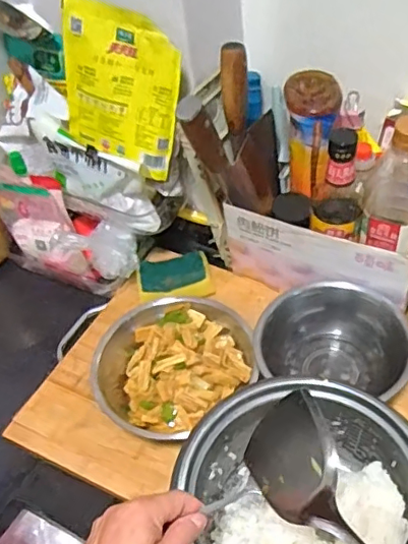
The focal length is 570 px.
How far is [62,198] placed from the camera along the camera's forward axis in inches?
30.08

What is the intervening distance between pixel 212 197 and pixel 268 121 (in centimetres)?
12.1

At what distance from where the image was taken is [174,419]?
0.61 metres

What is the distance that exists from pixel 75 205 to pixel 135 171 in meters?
0.14

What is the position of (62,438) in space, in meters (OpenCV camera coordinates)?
(-0.160, 0.190, 0.640)

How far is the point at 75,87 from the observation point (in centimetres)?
70.6

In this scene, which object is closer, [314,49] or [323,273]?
[323,273]

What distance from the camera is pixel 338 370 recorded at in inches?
26.33

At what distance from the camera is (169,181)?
2.487ft

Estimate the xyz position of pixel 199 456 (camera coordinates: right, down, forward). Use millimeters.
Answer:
(-4, 171, 513)

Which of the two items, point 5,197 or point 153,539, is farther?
point 5,197

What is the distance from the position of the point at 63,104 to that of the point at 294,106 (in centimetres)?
28.6

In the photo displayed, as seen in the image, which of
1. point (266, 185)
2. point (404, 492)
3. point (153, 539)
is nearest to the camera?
point (153, 539)

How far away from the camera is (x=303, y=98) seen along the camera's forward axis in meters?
0.68

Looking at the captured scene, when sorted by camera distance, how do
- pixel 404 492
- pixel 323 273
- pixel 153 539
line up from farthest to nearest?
1. pixel 323 273
2. pixel 404 492
3. pixel 153 539

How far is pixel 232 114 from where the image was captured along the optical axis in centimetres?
66.7

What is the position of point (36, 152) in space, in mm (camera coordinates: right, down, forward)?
(-223, -157, 808)

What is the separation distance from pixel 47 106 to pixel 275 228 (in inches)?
12.44

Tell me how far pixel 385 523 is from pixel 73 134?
56.8 cm

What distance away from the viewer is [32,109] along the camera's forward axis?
29.44 inches

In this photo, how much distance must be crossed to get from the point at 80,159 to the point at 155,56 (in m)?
0.15

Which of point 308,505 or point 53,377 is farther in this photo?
point 53,377

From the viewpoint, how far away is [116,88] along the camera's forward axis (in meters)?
0.69
